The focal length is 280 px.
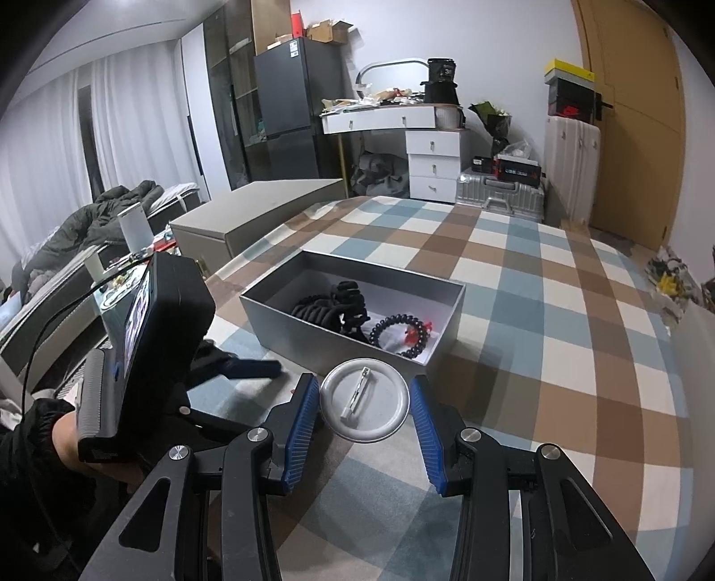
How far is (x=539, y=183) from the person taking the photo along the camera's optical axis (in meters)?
1.06

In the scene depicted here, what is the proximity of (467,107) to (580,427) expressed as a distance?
2.05 m

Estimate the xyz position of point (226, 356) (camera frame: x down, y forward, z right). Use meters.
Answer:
(0.039, 0.208, -0.117)

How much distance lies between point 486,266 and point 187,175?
353.9 centimetres

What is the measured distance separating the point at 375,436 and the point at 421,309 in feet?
0.55

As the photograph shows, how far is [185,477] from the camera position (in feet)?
0.17

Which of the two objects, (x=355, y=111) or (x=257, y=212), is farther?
(x=355, y=111)

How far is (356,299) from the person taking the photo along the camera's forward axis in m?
0.26

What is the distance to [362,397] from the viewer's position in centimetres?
12.1

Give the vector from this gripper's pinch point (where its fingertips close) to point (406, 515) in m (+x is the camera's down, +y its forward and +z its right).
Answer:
(0.098, 0.012, 0.026)

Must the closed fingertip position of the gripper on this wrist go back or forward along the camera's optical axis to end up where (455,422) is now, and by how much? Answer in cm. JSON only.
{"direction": "back", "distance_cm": 4.8}

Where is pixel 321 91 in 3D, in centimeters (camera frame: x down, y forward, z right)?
(-166.1, 159.3, -33.7)

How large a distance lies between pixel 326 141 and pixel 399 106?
685 mm

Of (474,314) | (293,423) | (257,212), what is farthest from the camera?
(257,212)

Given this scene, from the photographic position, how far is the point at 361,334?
0.26m

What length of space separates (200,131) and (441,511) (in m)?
3.45

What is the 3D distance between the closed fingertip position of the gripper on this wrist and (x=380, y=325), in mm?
127

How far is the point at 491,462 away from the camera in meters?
0.06

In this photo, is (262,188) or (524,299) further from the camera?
(262,188)

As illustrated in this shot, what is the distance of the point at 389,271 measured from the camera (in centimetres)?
25.7

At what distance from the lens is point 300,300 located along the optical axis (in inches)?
12.52

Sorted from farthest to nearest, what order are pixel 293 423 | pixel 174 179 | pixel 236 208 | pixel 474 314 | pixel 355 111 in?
pixel 174 179, pixel 355 111, pixel 236 208, pixel 474 314, pixel 293 423

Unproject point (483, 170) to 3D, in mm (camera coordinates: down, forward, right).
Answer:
(-761, 1267, 644)

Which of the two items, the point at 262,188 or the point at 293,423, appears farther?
the point at 262,188

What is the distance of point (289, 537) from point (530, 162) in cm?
153.6

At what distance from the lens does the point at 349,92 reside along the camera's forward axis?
5.890 feet

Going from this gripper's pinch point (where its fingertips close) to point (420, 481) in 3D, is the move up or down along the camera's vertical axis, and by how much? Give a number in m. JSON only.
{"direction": "down", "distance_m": 0.082}
